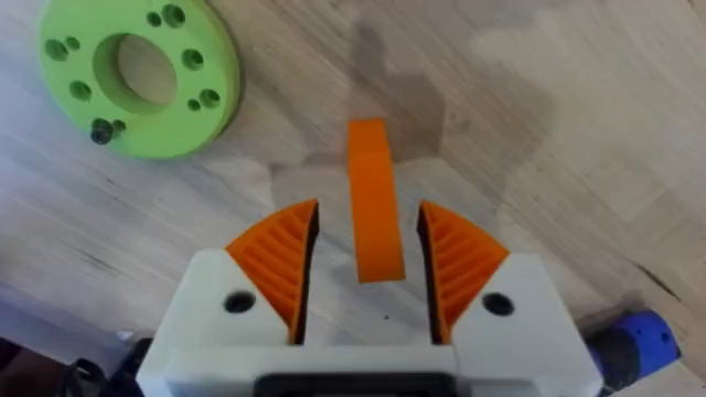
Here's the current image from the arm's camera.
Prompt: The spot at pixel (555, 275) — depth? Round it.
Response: About 29 centimeters

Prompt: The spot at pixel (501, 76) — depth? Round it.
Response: About 22 centimeters

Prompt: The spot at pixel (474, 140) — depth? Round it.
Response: About 24 centimeters

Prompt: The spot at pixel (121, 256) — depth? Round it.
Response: About 27 centimeters

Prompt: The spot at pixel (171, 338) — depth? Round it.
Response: About 13 centimeters

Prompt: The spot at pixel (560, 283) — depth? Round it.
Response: About 30 centimeters

